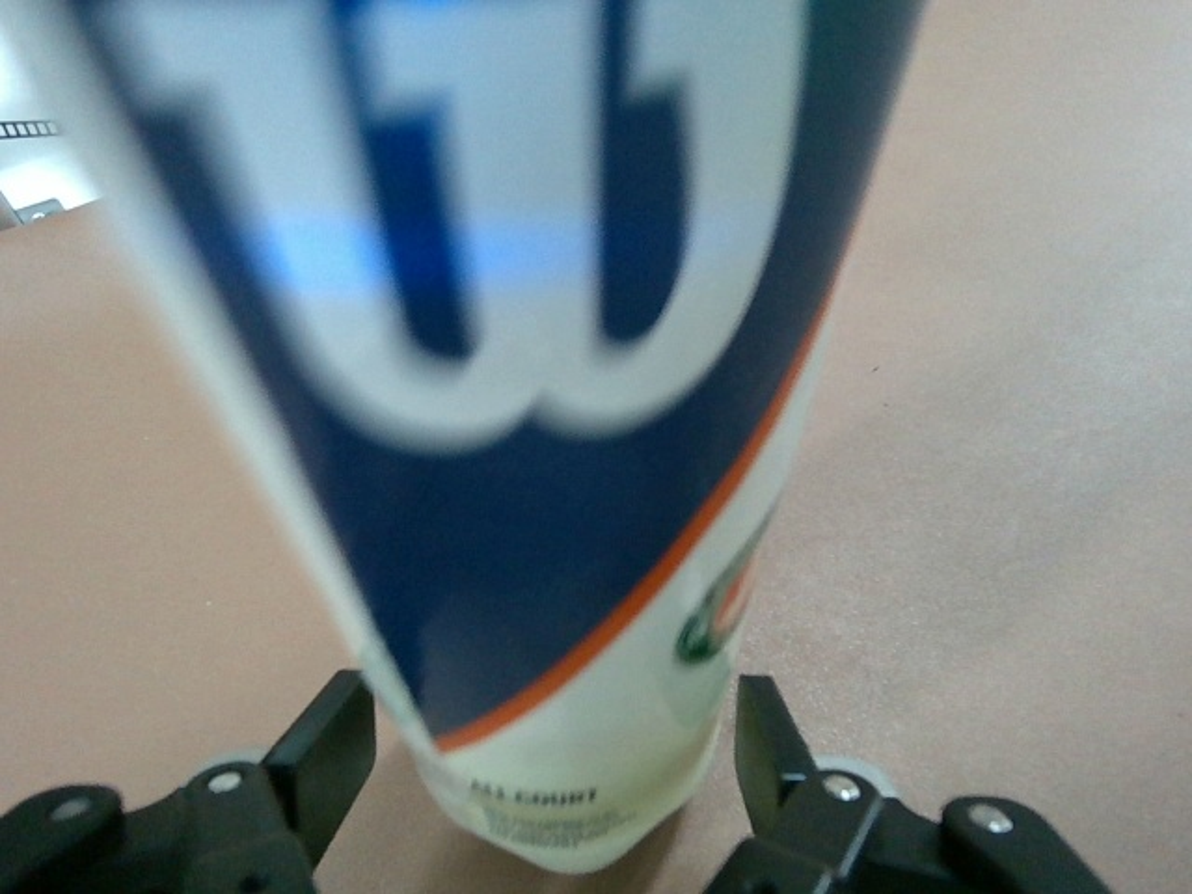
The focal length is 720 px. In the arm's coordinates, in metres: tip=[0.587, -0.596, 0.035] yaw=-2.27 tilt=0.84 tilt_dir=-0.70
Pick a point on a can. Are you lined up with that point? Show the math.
Can: pixel (490, 261)
Going straight down, the gripper lands at: (556, 727)
Gap right in the picture ≈ 0.001 m
Gap up in the picture ≈ 0.001 m
Picture right, in the arm's axes = (cos(yaw), sin(yaw)) = (cos(-2.27), sin(-2.27)) = (-0.644, -0.765)
Picture up, in the arm's axes = (-sin(yaw), cos(yaw)) = (0.765, -0.644)
Move = gap right × picture right + gap up × picture up = 0.001 × (-0.644, -0.765) + 0.001 × (0.765, -0.644) = (0.000, -0.001) m
New position = tip + move = (0.587, -0.596) + (0.000, -0.001) = (0.587, -0.597) m
Distance to move = √(0.000² + (-0.001)²) = 0.001 m
Lined up (within 0.02 m)? 0.001 < 0.02, so yes
